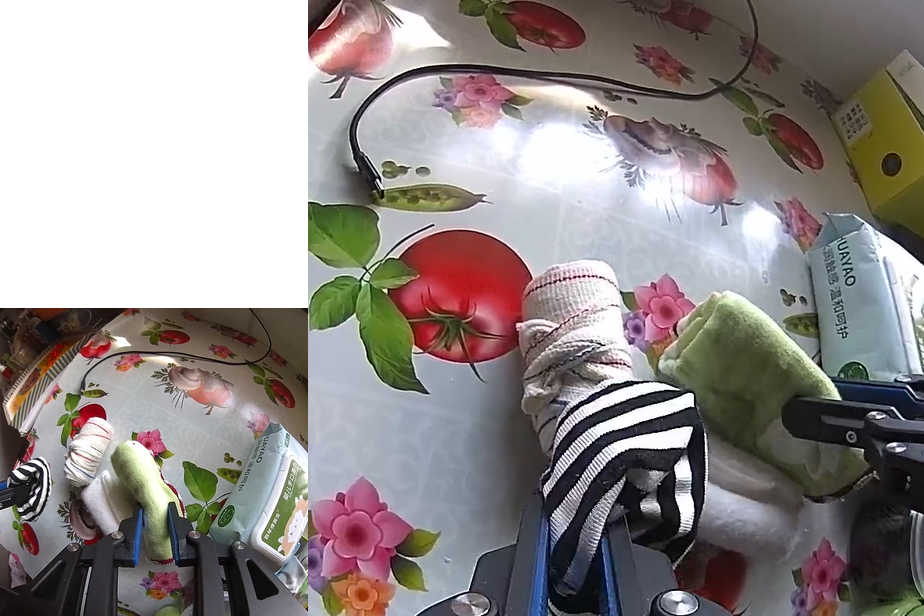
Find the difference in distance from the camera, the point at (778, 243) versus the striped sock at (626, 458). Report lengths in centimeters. 22.4
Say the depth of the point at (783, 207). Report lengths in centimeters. 35.4
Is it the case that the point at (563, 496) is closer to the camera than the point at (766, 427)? Yep
